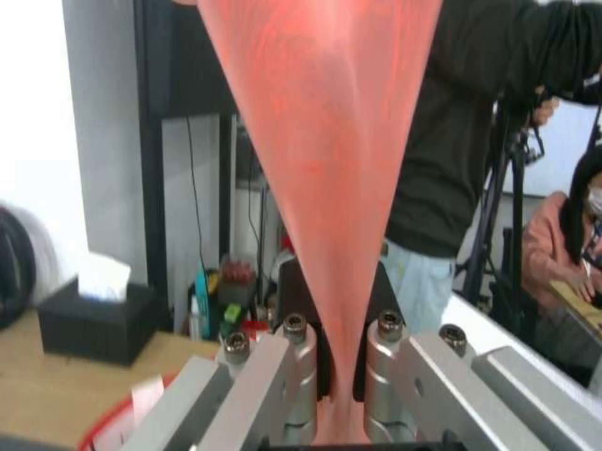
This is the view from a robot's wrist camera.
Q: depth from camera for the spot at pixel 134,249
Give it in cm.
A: Its depth is about 90.9cm.
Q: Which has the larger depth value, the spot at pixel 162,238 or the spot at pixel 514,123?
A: The spot at pixel 514,123.
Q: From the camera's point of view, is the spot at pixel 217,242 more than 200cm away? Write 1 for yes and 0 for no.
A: 0
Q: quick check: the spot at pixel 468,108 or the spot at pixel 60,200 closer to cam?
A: The closer one is the spot at pixel 60,200.
